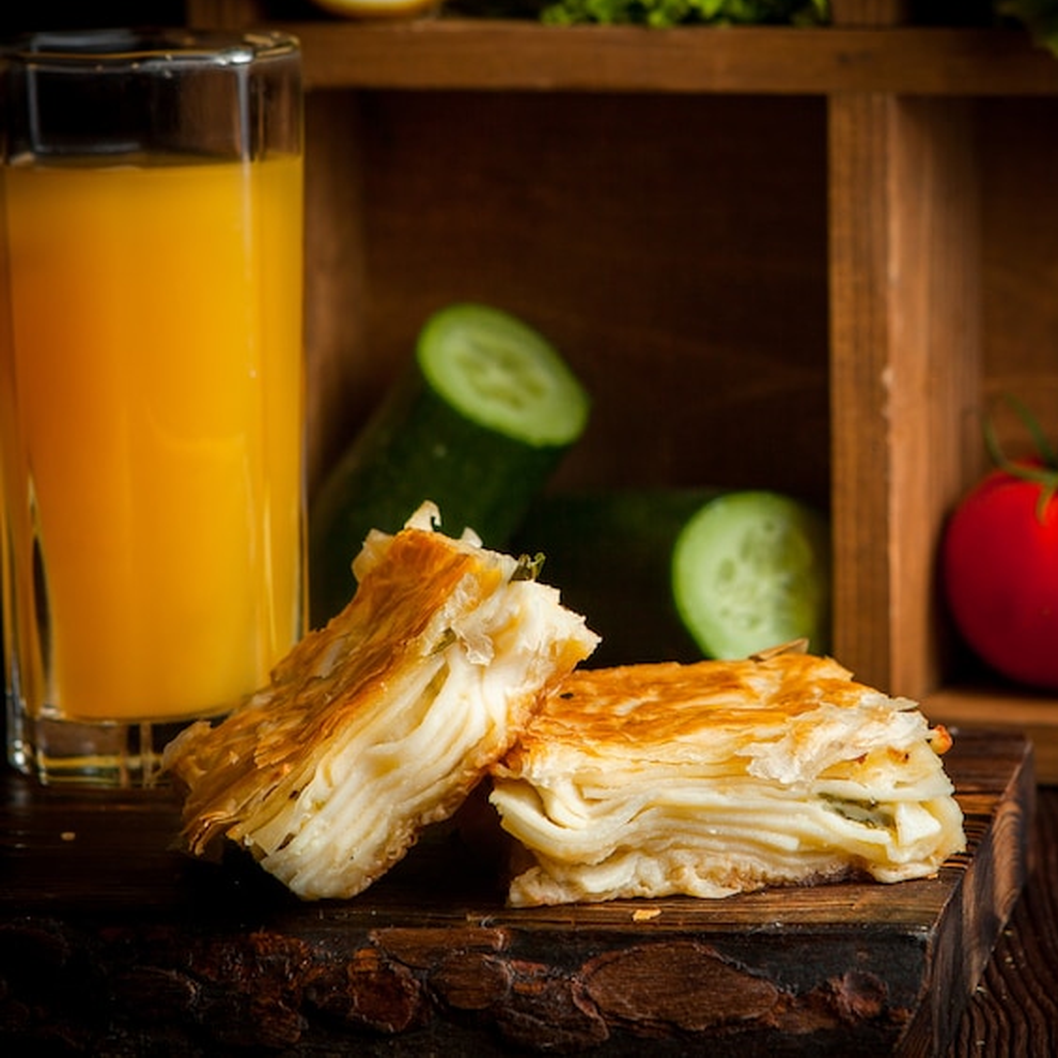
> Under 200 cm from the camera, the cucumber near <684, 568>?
Yes.
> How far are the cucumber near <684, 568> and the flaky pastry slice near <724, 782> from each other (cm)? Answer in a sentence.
The distance separating the cucumber near <684, 568> and the flaky pastry slice near <724, 782> is roughly 18.3 cm.
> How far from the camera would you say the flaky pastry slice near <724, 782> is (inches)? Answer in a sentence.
The depth of the flaky pastry slice near <724, 782> is 27.0 in.
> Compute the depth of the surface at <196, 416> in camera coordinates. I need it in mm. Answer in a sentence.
The surface at <196, 416> has a depth from the camera of 773 mm.
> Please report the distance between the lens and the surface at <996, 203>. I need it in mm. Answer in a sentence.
The camera is separated from the surface at <996, 203> by 920 mm.
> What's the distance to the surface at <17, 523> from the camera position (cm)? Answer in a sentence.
The camera is separated from the surface at <17, 523> by 78.6 cm.
